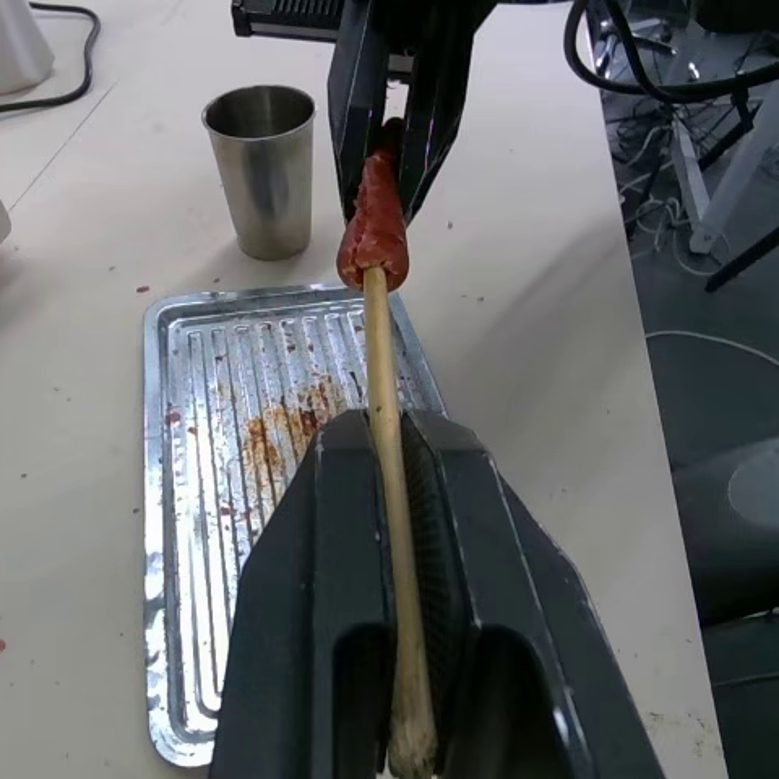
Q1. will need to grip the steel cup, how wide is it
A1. 5.1cm

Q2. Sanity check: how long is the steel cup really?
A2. 9.6cm

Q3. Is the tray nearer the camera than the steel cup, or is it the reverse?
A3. the tray

